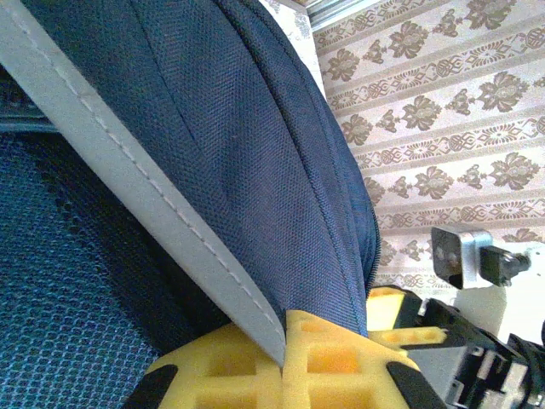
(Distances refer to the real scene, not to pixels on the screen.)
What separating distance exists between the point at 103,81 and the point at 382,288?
0.852 ft

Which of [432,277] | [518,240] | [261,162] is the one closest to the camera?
[261,162]

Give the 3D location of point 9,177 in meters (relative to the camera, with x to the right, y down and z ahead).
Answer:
(-0.057, -0.006, 0.070)

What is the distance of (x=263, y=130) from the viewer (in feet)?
0.34

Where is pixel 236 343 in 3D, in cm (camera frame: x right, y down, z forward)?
(-0.8, 3.0, 7.1)

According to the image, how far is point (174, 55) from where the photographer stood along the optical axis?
8.8 centimetres

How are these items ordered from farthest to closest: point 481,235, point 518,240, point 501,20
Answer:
point 518,240, point 501,20, point 481,235

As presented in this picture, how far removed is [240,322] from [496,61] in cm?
69.3

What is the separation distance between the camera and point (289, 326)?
0.08m

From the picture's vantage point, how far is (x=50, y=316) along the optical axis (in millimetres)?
73

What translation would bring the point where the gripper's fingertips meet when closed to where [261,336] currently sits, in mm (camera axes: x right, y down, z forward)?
(-5, -9, -31)

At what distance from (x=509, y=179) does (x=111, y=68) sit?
0.70m

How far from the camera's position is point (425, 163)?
0.67 metres

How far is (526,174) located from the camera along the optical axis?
0.58m

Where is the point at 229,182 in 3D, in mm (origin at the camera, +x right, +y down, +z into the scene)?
(-12, -6, 89)

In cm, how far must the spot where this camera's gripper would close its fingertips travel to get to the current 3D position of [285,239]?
2.5

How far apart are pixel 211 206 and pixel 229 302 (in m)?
0.02

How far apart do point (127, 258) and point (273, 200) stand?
0.04 meters

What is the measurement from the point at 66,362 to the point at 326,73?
76.0 centimetres

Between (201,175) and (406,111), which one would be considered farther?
(406,111)

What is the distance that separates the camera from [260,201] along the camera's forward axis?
0.306 feet

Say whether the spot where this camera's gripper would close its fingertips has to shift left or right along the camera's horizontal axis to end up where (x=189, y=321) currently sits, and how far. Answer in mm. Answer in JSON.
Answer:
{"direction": "left", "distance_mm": 23}

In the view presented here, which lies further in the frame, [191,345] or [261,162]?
[261,162]

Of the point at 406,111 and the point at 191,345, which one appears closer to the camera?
the point at 191,345

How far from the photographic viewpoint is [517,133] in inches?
22.60

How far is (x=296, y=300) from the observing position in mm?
92

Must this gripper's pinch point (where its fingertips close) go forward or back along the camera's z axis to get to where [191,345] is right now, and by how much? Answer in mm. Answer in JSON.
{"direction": "back", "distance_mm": 23}
